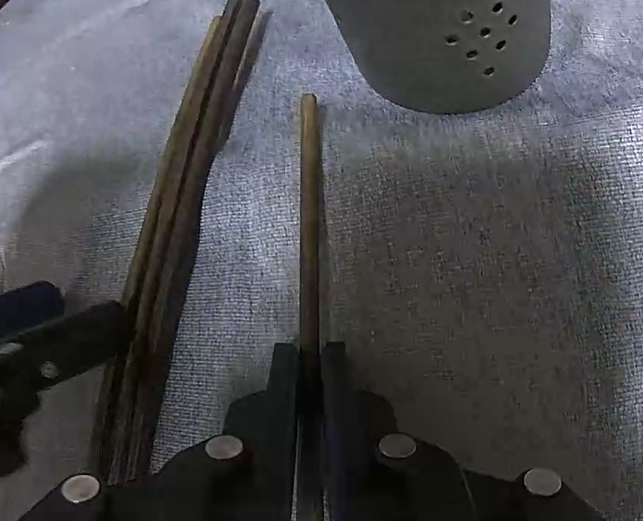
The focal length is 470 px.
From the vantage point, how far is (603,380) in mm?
102

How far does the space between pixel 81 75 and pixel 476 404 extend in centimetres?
28.3

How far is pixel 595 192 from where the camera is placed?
118 millimetres

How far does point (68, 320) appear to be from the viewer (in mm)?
125

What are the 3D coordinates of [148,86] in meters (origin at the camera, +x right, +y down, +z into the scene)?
(-0.088, -0.088, 0.214)

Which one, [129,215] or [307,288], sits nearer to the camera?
[307,288]

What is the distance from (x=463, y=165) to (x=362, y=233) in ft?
0.124

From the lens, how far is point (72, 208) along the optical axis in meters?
0.201

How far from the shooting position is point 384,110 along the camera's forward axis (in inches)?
6.11

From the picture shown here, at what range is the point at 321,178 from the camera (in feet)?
0.506

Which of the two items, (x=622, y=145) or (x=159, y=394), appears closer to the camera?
(x=622, y=145)

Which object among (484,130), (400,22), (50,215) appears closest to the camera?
(400,22)

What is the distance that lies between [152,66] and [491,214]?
18.9cm

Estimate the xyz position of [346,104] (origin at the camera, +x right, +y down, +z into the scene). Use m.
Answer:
(0.009, -0.057, 0.163)

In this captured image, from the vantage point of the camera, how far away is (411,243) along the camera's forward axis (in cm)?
13.5

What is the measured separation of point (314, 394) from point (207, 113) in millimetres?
116

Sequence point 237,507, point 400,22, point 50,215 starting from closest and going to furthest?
point 237,507 → point 400,22 → point 50,215

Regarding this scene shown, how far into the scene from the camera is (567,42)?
138mm

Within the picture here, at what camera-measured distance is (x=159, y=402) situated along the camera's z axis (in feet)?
0.476

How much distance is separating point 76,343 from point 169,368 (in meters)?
0.037

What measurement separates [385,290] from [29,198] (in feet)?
0.674

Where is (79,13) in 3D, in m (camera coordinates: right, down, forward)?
(-0.194, -0.196, 0.299)

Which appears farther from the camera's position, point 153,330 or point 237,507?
point 153,330
